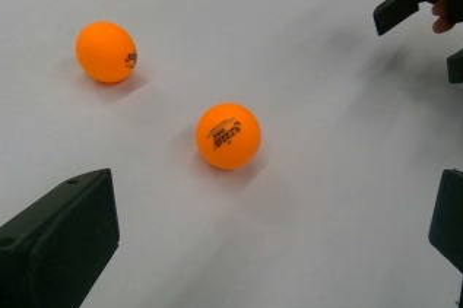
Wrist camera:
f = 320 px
Operator: gripper aperture needed for the orange ball at x=104, y=44?
Robot: 38 mm
Operator: How far away does the orange ball at x=104, y=44 sit from the point where this was shot?
Robot: 207 mm
